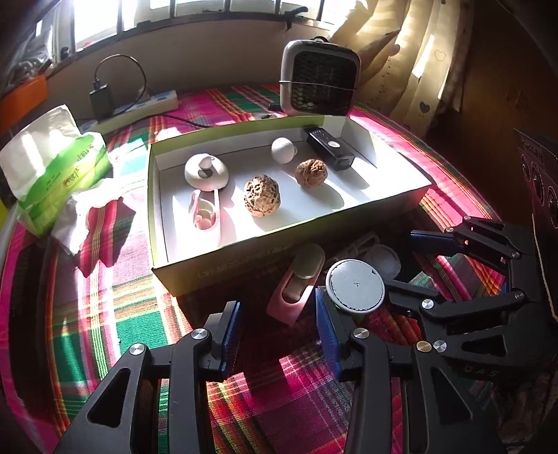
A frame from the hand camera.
Which sits further from the lens, the point at (306,310) or the point at (103,219)?
Answer: the point at (103,219)
Q: distance between the point at (266,241) and the point at (239,167)? No need to be exact. Write numbers in words.
Answer: one hundred nineteen millimetres
How far away does the point at (230,196) sit from the point where this was shot? No need to be exact. Write numbers in words.
Answer: one hundred seventy-eight millimetres
Give the depth of the point at (266,241) relative to the camera. No need to be exact. Write numbers in words.
Answer: one hundred seventeen millimetres
Work out how far the point at (393,212) is from the camera's viewpoint. No need to be exact. Write numbers in words.
Answer: one hundred seventy-one millimetres
Tell me how far it is between the point at (230,196) and the point at (244,183). No need to be exact. Write numbers in words.
Answer: twenty-one millimetres
If I'm looking through this camera, how far away is the point at (244,183)? No need to be exact. Write numbers in words.
Answer: one hundred eighty-nine millimetres
